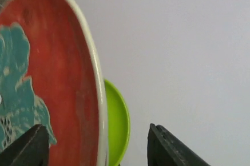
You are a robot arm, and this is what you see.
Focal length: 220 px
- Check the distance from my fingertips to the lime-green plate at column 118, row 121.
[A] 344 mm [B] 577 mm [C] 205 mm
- [C]
